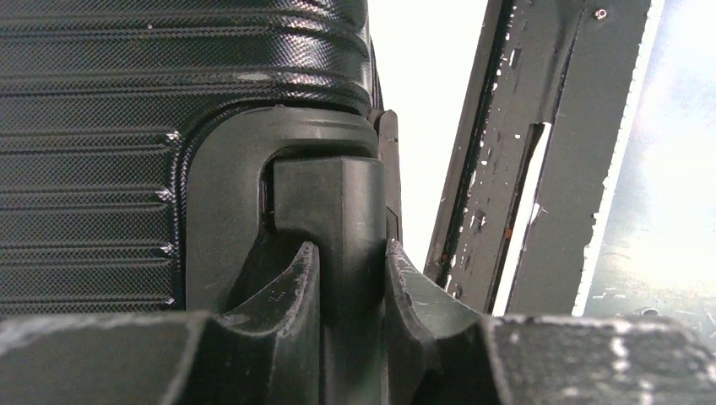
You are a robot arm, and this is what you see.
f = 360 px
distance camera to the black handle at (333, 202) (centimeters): 12.2
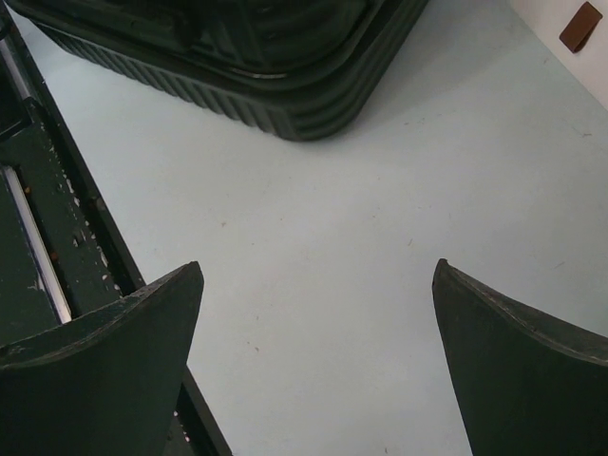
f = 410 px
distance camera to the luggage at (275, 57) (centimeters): 28.7
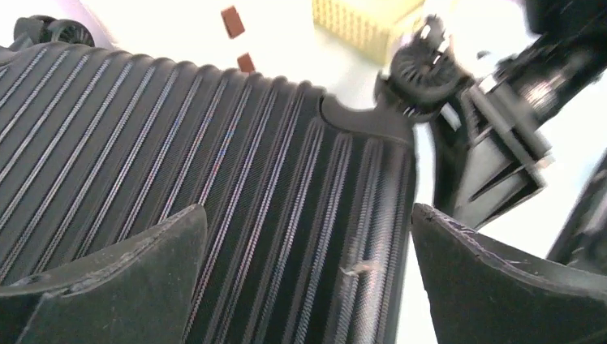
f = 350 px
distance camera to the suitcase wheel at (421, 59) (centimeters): 26.0
